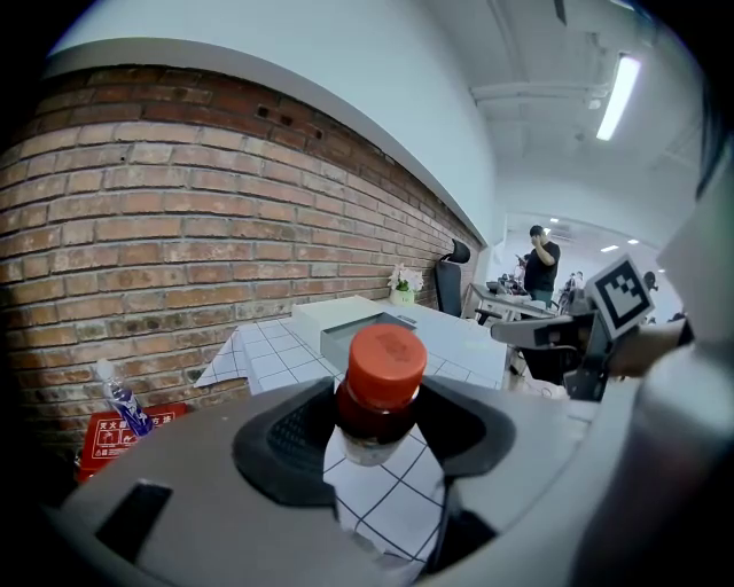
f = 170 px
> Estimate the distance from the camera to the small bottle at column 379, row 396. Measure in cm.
6.8 cm.
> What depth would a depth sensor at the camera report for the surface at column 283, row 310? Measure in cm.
53.9 cm.
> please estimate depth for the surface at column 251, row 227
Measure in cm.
40.6 cm.
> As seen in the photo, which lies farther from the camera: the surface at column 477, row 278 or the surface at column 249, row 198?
The surface at column 477, row 278.
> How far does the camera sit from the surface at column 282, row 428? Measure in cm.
5.7 cm.
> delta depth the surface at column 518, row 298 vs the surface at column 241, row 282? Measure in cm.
104.0 cm.
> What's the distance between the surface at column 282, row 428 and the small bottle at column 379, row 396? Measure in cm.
4.3 cm.
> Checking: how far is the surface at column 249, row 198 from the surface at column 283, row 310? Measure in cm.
35.2 cm.
